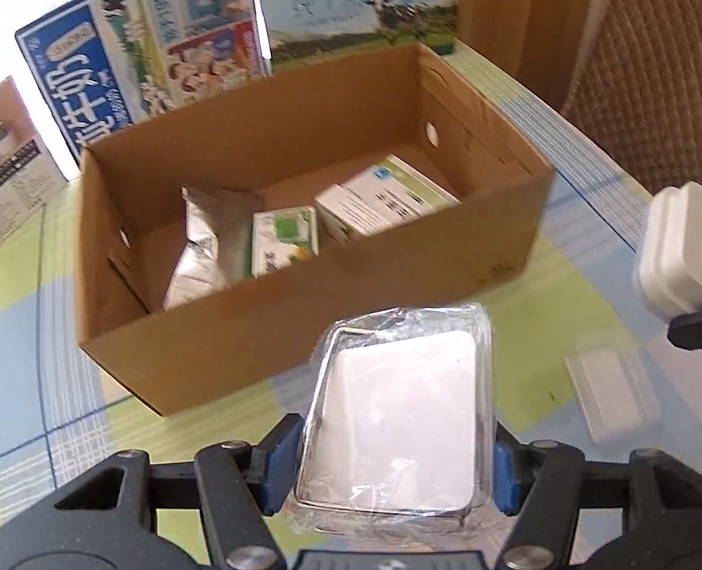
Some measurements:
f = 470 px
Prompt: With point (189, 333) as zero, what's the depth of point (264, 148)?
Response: By about 17.3 centimetres.

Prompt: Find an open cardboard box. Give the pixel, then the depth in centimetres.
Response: (336, 299), 32.3 centimetres

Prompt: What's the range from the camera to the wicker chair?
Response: 64.0 centimetres.

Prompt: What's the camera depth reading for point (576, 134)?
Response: Maybe 54.7 centimetres.

